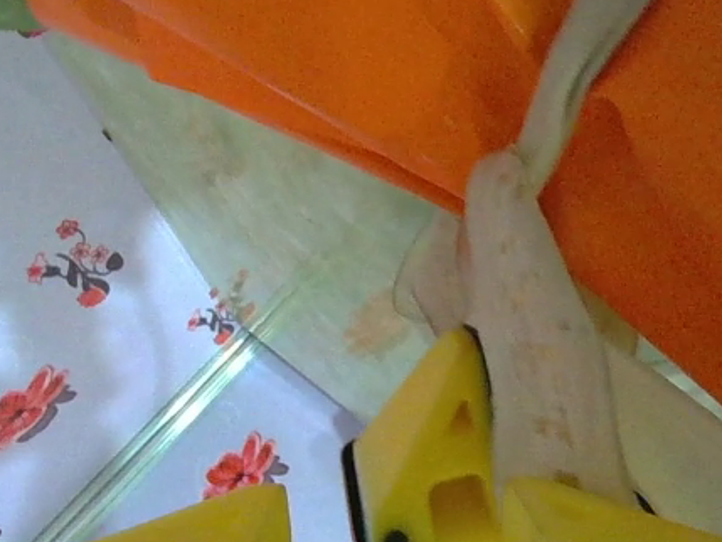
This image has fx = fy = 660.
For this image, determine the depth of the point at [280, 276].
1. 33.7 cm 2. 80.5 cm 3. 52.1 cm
3. 52.1 cm

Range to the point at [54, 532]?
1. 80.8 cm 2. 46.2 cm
1. 80.8 cm

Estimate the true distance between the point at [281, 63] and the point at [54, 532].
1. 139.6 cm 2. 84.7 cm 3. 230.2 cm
2. 84.7 cm

